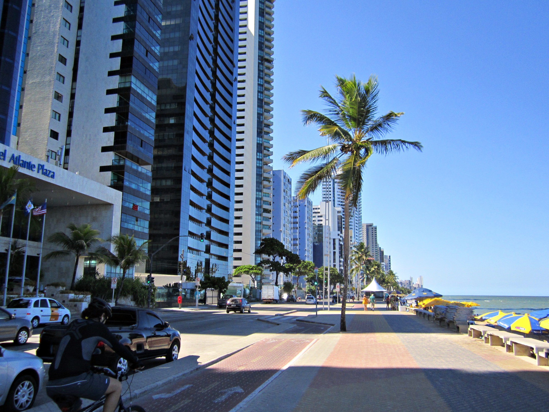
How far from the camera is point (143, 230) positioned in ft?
190

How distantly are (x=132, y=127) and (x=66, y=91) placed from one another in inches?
392

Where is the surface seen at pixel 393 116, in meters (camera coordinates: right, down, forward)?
(5.98, -4.52, 21.44)

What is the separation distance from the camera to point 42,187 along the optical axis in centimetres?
3816

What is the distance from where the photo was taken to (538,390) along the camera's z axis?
26.8ft

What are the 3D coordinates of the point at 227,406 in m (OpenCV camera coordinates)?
(-0.79, 3.32, 7.07)

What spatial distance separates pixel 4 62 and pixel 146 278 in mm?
27977

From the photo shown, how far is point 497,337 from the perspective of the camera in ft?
49.6

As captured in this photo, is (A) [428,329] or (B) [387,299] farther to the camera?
(B) [387,299]

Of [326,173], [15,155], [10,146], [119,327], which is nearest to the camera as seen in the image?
[119,327]

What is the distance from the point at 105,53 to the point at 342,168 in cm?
4992

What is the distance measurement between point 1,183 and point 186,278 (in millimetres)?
43739

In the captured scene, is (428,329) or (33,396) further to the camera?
(428,329)

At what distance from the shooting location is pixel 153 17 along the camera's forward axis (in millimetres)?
62250

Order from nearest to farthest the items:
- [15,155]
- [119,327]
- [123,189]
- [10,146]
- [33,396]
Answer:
[33,396] → [119,327] → [15,155] → [10,146] → [123,189]

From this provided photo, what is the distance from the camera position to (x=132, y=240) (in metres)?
39.6

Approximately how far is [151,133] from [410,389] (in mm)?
57443

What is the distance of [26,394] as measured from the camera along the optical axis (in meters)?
6.51

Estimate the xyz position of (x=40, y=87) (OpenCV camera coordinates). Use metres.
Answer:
(-29.47, -14.84, 53.50)

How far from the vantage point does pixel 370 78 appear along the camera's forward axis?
838 inches

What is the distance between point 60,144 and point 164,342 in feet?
169

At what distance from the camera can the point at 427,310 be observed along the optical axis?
3300 cm
